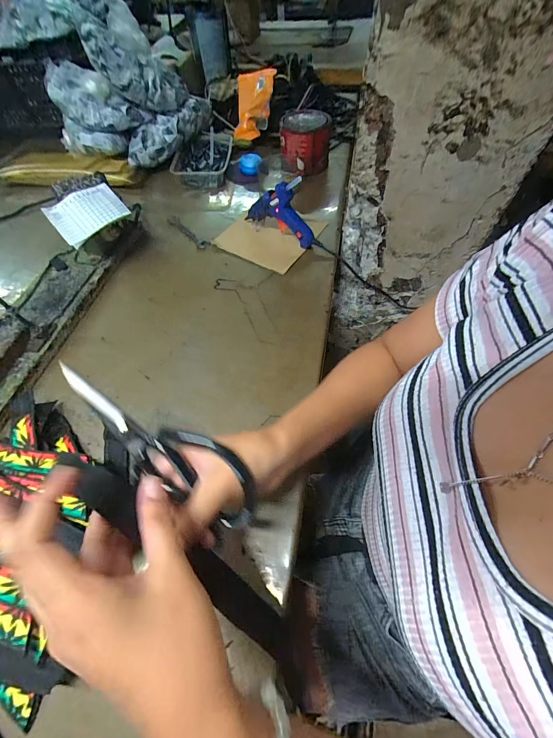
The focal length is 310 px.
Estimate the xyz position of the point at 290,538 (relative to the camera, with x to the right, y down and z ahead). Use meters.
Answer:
(0.014, 0.174, 0.320)

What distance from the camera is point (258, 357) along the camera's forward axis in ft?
1.437

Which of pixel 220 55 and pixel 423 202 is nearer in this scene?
pixel 423 202

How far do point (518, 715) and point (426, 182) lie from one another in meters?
0.481

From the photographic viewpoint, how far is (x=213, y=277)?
0.524m

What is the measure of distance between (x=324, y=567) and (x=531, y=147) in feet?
1.907

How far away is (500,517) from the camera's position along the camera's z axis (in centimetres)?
17.0

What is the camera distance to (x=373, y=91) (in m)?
0.336

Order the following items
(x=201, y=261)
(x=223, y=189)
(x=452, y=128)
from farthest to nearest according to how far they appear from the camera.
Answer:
(x=223, y=189)
(x=201, y=261)
(x=452, y=128)

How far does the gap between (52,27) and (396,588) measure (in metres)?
1.210

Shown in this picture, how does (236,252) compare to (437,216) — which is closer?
(437,216)

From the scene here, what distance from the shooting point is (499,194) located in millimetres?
393

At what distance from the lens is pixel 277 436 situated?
0.887 feet

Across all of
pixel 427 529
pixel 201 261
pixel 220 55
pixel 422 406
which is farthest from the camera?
pixel 220 55

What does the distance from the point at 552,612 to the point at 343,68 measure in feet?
4.814

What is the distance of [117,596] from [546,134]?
1.805ft

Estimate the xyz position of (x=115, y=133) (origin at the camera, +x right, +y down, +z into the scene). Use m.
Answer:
(-0.350, -0.512, 0.678)

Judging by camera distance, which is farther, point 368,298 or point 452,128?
point 368,298

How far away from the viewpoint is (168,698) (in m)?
0.135

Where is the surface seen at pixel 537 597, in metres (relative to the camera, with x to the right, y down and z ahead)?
(0.121, 0.106, 0.144)

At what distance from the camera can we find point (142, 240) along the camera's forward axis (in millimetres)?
564

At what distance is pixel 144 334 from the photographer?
474mm

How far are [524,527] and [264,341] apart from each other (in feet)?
1.148
